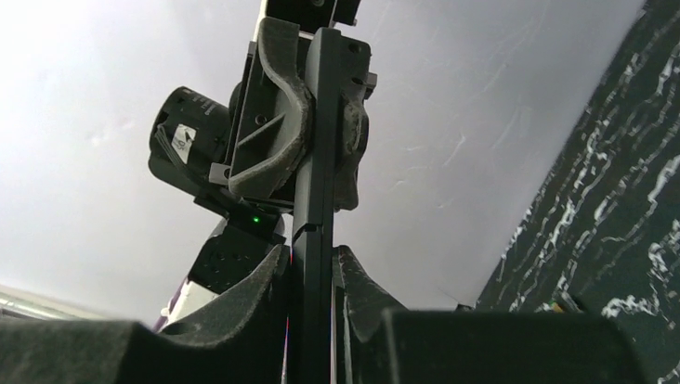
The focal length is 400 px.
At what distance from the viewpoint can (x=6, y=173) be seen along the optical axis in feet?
2.313

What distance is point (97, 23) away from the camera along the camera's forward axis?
24.26 inches

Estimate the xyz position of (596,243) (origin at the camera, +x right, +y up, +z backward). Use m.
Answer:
(0.304, -0.061, -0.477)

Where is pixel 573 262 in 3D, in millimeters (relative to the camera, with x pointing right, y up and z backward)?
(293, -88, -505)

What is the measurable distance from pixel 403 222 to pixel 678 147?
0.378 m

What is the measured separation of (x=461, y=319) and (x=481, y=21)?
0.638 meters

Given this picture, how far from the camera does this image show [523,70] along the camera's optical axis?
1.986 ft

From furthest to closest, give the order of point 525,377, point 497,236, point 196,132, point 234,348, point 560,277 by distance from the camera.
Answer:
point 497,236 > point 560,277 > point 196,132 > point 234,348 > point 525,377

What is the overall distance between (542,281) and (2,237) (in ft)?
3.099

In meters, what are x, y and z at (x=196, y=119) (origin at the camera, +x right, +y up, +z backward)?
(-0.100, 0.050, -0.280)

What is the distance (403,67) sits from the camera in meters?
0.610

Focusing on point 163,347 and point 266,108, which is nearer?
point 163,347

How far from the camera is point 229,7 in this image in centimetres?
59.7

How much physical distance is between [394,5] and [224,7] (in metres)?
0.248

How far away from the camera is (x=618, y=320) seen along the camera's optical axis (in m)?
0.408

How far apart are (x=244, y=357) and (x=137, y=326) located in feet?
0.122

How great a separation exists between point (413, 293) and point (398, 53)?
420 mm

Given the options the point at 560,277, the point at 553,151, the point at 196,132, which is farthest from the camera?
the point at 553,151

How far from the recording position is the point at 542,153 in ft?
2.103

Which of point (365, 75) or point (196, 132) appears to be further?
point (196, 132)

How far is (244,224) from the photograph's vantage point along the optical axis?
303mm

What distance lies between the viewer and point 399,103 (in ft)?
2.061

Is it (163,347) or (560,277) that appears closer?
(163,347)
